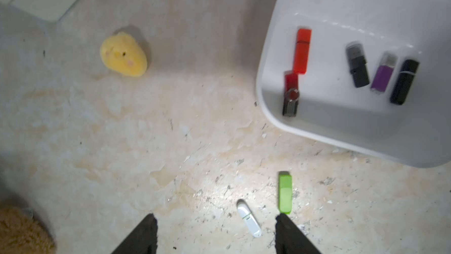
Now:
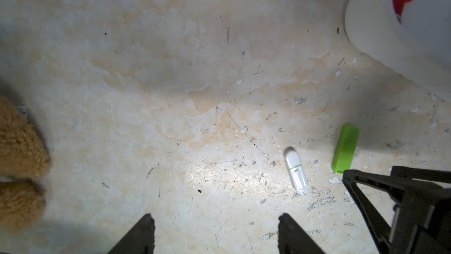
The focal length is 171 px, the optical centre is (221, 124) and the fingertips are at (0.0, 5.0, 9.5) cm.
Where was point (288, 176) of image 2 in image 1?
[244, 223]
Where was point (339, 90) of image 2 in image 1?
[268, 147]
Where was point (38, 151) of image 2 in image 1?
[43, 242]
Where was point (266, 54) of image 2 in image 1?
[204, 132]
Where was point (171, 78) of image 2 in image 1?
[135, 165]
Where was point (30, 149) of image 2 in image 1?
[37, 243]
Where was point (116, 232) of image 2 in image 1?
out of view
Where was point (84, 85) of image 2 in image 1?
[71, 183]
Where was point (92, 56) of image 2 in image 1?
[73, 160]
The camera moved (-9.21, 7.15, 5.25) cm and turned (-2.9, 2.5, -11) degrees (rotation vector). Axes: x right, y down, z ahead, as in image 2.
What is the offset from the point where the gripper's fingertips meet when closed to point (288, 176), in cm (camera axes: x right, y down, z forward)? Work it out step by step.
In image 1: (244, 223)
Lens distortion: small
With the camera's turn undone = (244, 223) rotated by (2.9, -2.5, 11) degrees = (218, 213)
Disparity in x = 218 − 288 = -70 px
Pixels from centre = 218 − 221 = -3 px
Depth = (focal length × move right − pixels from centre × move ahead) ÷ disparity = (171 × (-9.21) − (-3) × 5.25) ÷ (-70) = (-1574.91 − (-15.75)) ÷ (-70) = -1559.16 ÷ (-70) = 22.3 cm
Right of the camera ≈ 8.8 cm
Down from the camera ≈ 6.4 cm
Offset = (right, down, depth) − fingertips = (8.8, 6.4, 22.3) − (0.0, 5.0, 9.5) = (8.8, 1.4, 12.8) cm
Would the fingertips close on that exact spot? no
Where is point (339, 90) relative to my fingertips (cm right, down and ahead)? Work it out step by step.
In image 1: (268, 147)
Lens distortion: small
With the camera's turn undone = (268, 147) rotated by (2.9, -2.5, 11) degrees = (256, 146)
Disparity in x = 256 − 339 = -83 px
Pixels from centre = 256 − 221 = 35 px
Depth = (focal length × move right − pixels from centre × move ahead) ÷ disparity = (171 × (-9.21) − 35 × 5.25) ÷ (-83) = (-1574.91 − 183.75) ÷ (-83) = -1758.66 ÷ (-83) = 21.2 cm
Right of the camera ≈ 14.7 cm
Down from the camera ≈ -4.0 cm
Offset = (right, down, depth) − fingertips = (14.7, -4.0, 21.2) − (0.0, 5.0, 9.5) = (14.7, -9.0, 11.7) cm
Would the fingertips close on that exact spot? no
